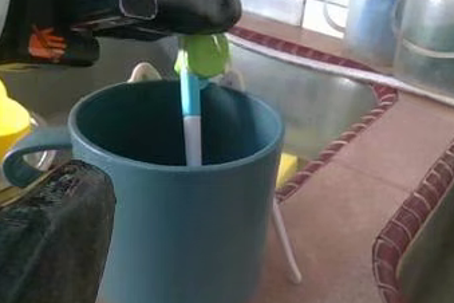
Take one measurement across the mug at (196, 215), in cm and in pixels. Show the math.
Actual span ≈ 11.0 cm
Endpoints: (99, 90), (255, 291)
Span in the image = √((255 − 99)² + (291 − 90)²) = 254 px
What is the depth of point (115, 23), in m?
0.166
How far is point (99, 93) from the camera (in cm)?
22.7
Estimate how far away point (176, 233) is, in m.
0.194
